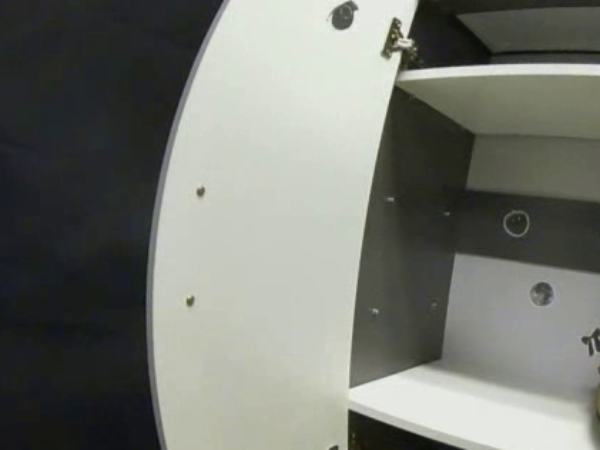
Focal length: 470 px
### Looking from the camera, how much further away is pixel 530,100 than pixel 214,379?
107 millimeters, approximately.

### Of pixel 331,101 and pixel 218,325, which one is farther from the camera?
Pixel 331,101 is further away.

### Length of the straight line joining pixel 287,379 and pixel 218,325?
It's about 115 millimeters.

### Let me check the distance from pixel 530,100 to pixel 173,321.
Looks like 487 millimeters.

